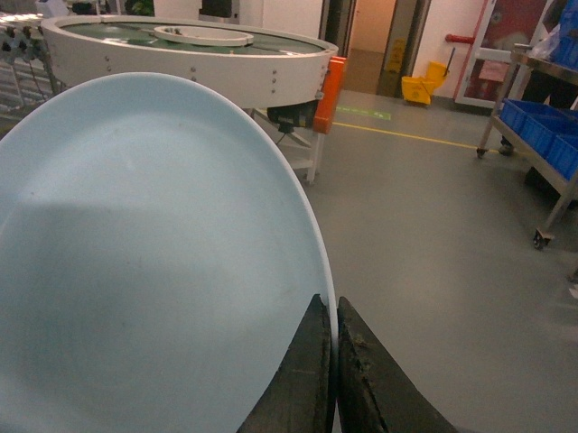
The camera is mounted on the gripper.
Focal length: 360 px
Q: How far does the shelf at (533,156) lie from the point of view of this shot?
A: approximately 2196 mm
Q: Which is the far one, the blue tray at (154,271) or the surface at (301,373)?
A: the blue tray at (154,271)
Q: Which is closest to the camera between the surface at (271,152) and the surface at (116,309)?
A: the surface at (271,152)
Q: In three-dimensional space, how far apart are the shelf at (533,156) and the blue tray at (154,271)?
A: approximately 2598 mm
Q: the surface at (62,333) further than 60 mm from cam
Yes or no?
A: yes
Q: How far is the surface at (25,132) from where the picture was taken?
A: approximately 143 mm
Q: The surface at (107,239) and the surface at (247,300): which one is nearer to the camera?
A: the surface at (247,300)
